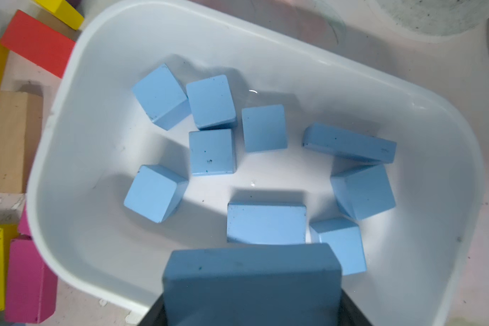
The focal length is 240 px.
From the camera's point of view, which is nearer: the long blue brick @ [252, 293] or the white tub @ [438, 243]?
The long blue brick is nearer the lens.
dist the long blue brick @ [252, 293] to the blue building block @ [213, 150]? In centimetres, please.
Straight line: 10.5cm.
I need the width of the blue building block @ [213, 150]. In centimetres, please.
Just about 3.1cm.
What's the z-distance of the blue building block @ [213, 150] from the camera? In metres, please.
0.168m.
